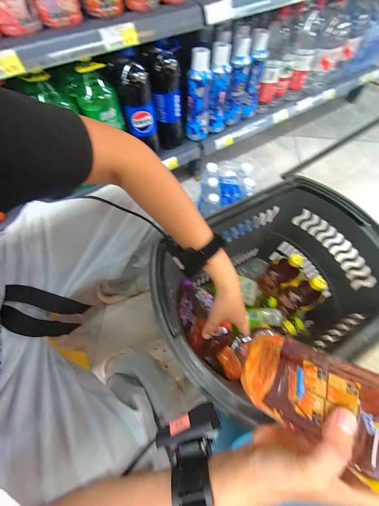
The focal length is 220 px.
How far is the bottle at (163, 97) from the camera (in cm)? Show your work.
Edges: (160, 46), (176, 146)
Actual size ≈ 35.4 cm
Size in pixels = √((176 - 160)² + (146 - 46)²) = 101 px
Depth = focal length × actual size / size in pixels = 220 × 35.4 / 101 = 77.1 cm
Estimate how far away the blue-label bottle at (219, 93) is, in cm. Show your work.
Edges: (222, 42), (218, 133)
Actual size ≈ 33.4 cm
Size in pixels = √((222 - 218)² + (133 - 42)²) = 91 px
Depth = focal length × actual size / size in pixels = 220 × 33.4 / 91 = 80.7 cm
